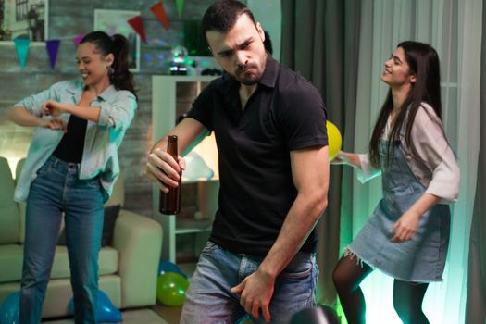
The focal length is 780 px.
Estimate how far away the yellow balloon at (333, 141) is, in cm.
299.6
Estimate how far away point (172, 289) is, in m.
4.51
